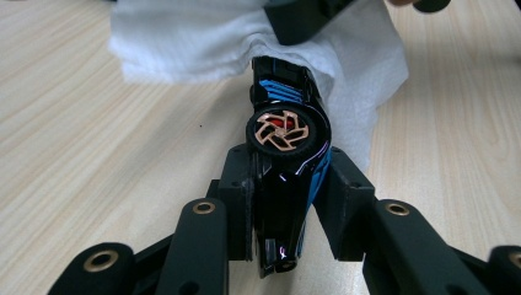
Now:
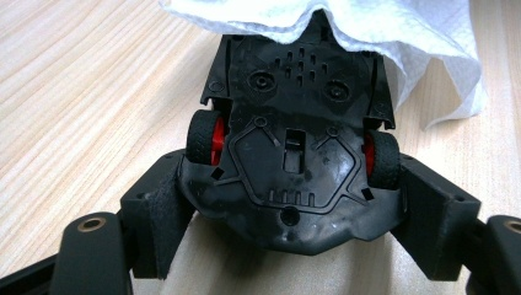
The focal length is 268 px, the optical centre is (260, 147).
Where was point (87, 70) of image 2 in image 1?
[84, 114]
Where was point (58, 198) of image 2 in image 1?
[55, 231]
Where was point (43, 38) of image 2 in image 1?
[41, 83]
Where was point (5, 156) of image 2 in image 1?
[3, 193]
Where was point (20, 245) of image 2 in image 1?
[17, 276]
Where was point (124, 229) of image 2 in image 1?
on the gripper
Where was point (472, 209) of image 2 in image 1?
on the gripper
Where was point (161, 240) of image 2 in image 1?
on the gripper
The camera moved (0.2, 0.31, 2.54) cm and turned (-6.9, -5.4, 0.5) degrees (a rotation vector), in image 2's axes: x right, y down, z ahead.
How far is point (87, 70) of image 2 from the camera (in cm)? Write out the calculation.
Match in image 1: (84, 114)
Lens distortion: small
Corrected for the turn = (84, 114) rotated by (6.9, 5.4, -0.5) degrees = (115, 85)
Shift in x = 115 - 87 = 28 px
Pixels from centre = 115 - 260 = -145 px
Depth = (focal length × move right - pixels from centre × move ahead) / shift = (268 × 0.2 - (-145) × 2.54) / 28 = (53.6 - (-368.3)) / 28 = 421.9 / 28 = 15.1 cm
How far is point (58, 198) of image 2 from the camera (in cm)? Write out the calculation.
Match in image 1: (55, 231)
Lens distortion: small
Corrected for the turn = (55, 231) rotated by (6.9, 5.4, -0.5) degrees = (98, 194)
Shift in x = 98 - 58 = 40 px
Pixels from centre = 98 - 260 = -162 px
Depth = (focal length × move right - pixels from centre × move ahead) / shift = (268 × 0.2 - (-162) × 2.54) / 40 = (53.6 - (-411.48)) / 40 = 465.08 / 40 = 11.6 cm
